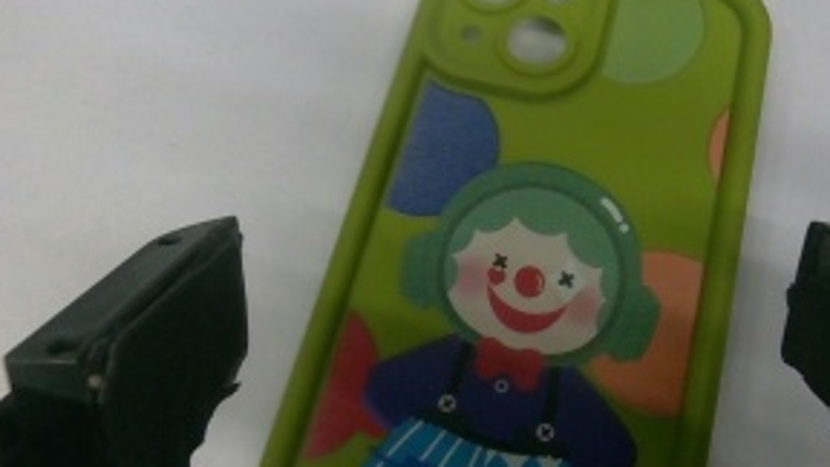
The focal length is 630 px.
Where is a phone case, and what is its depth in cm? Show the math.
Position in the image: (491, 433)
Endpoints: (340, 240), (730, 303)
Span in the image = √((730 − 340)² + (303 − 240)²) = 395 px
Real span ≈ 7.6 cm
Distance from the camera = focal length × real span / span in the image = 630 × 7.6 / 395 = 12.1 cm
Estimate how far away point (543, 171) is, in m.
0.128
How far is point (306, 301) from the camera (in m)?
0.133
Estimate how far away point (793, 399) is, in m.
0.122
